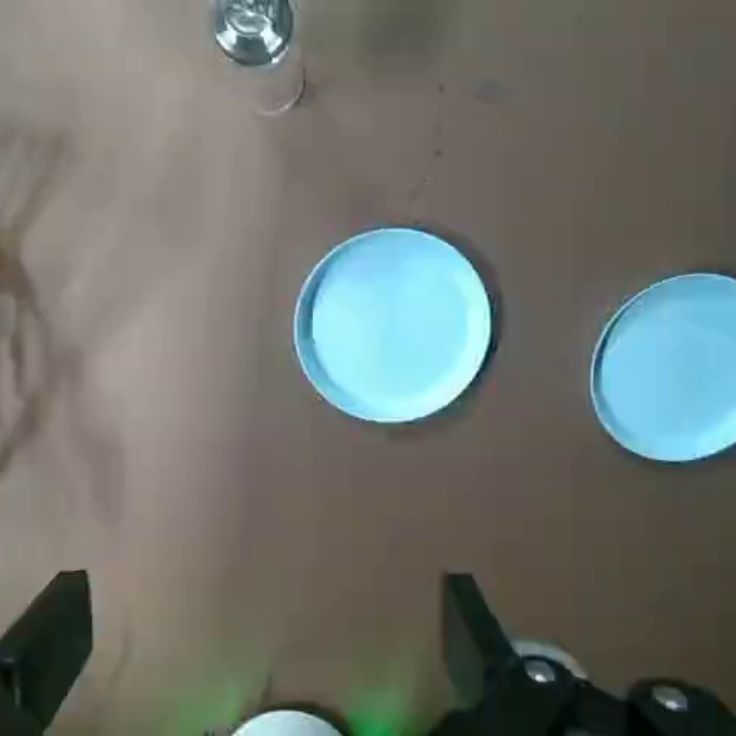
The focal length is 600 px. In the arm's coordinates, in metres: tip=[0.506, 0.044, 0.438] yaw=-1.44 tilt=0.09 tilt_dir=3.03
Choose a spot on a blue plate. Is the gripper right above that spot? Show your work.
Blue plate: pixel (394, 307)
Spot straight below the gripper: (305, 336)
Offset right in the picture ≈ 0.086 m
Offset up in the picture ≈ 0.027 m
Picture right, in the arm's axes = (cos(yaw), sin(yaw)) = (cos(-1.44), sin(-1.44)) = (0.130, -0.991)
Picture up, in the arm's axes = (-sin(yaw), cos(yaw)) = (0.991, 0.130)
Move = offset right × picture right + offset up × picture up = 0.086 × (0.130, -0.991) + 0.027 × (0.991, 0.130) = (0.038, -0.082) m
New position = tip + move = (0.506, 0.044) + (0.038, -0.082) = (0.544, -0.038) m
Distance to move = √(0.038² + (-0.082)²) = 0.090 m
Lined up (within 0.02 m)? 0.090 ≥ 0.02, so no
